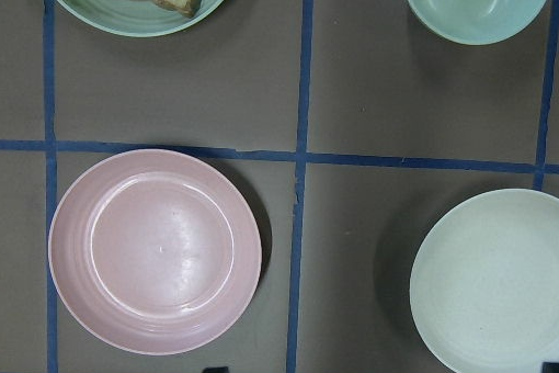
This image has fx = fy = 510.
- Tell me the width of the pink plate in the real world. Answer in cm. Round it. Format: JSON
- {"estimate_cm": 20}
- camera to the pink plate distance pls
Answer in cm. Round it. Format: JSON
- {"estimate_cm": 51}
